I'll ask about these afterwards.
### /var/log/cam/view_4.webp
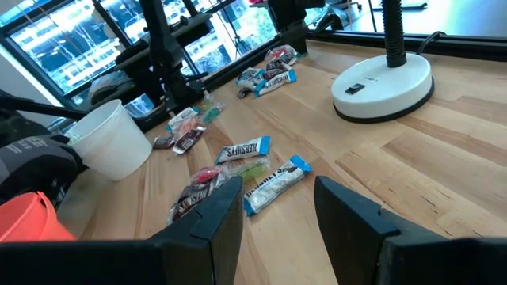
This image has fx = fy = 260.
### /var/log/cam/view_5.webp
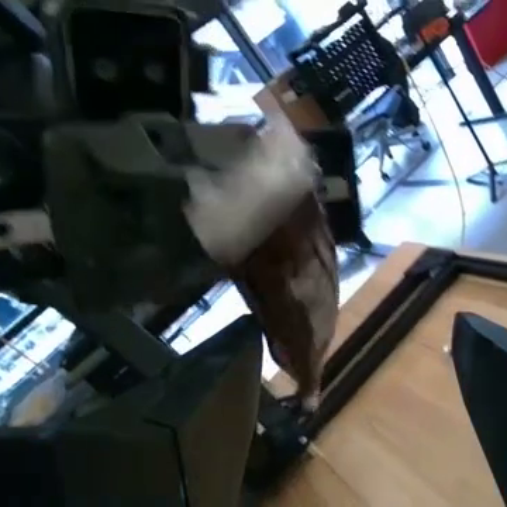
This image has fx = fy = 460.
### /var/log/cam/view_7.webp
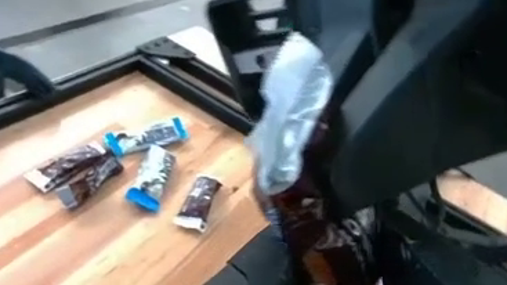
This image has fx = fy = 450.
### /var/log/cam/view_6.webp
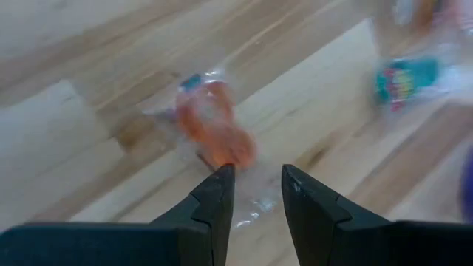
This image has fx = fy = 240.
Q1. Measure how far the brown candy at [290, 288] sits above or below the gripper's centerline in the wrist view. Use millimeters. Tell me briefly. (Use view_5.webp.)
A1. 9 millimetres up in the wrist view.

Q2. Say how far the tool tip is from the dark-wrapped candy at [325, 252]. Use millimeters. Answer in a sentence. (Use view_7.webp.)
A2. The dark-wrapped candy at [325, 252] is 24 millimetres away.

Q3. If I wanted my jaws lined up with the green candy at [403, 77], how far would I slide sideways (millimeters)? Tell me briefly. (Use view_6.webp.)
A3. Approximately 84 millimetres to the right.

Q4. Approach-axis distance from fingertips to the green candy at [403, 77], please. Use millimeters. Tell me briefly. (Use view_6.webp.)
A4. Approx. 41 millimetres.

